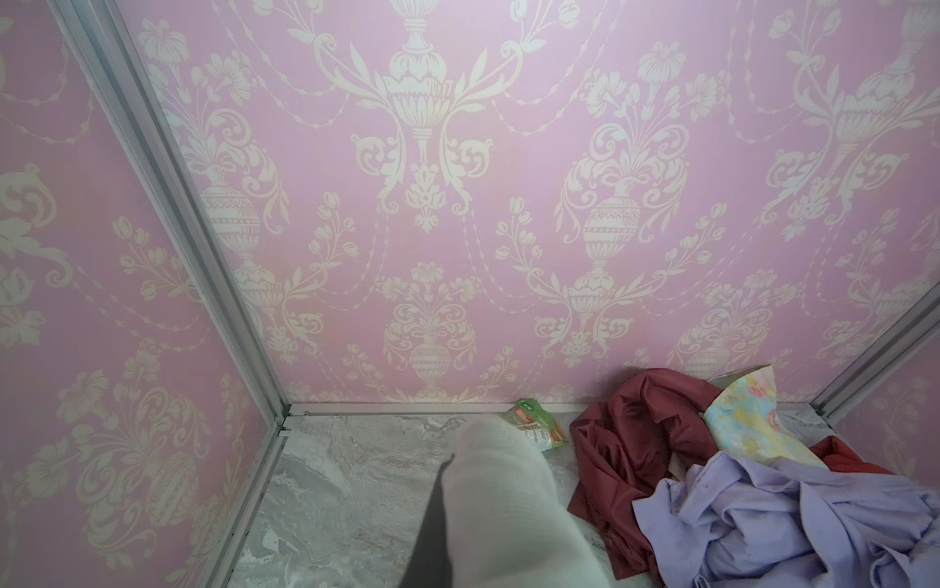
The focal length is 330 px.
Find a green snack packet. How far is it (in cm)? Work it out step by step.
Position in the image: (536, 428)
Endpoints: (515, 405), (561, 445)
Apparent span = sqrt((561 - 515)^2 + (445 - 405)^2) = 61 px
Actual span ≈ 11.3 cm
Distance from the camera = focal length * actual span / apparent span = 330 * 11.3 / 61 = 61.1 cm
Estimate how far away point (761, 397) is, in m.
0.622
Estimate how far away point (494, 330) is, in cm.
60.5
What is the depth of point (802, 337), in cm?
63.1
